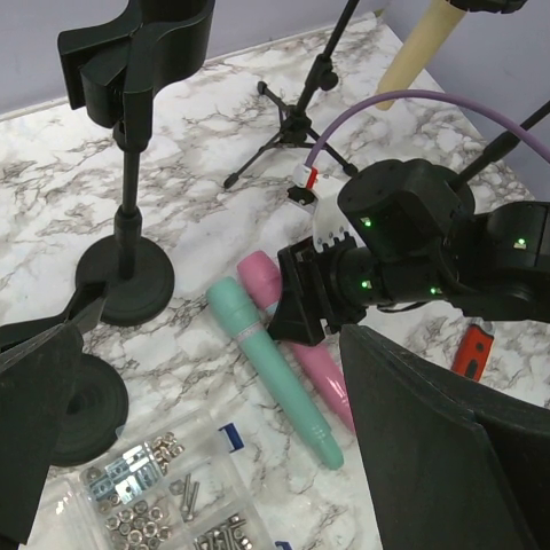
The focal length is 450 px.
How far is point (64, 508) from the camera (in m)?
0.41
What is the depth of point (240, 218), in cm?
58.1
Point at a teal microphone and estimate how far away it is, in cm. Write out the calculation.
Pixel: (233, 308)
Opposite edges: (215, 283), (342, 464)
Span in pixels = √((342 − 215)² + (464 − 283)²) = 221 px
Physical span ≈ 23.5 cm
Distance from the camera = focal length × physical span / span in pixels = 450 × 23.5 / 221 = 47.9 cm
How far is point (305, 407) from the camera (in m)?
0.47
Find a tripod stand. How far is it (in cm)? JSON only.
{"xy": [296, 126], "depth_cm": 57.9}
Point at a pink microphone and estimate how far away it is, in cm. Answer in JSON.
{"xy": [258, 272], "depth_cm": 51.1}
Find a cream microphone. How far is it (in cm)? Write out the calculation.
Pixel: (421, 56)
Opposite edges: (405, 42), (430, 58)
Span in pixels = √((430 − 405)² + (58 − 42)²) = 30 px
Physical span ≈ 3.0 cm
Distance from the camera = focal length × physical span / span in pixels = 450 × 3.0 / 30 = 45.0 cm
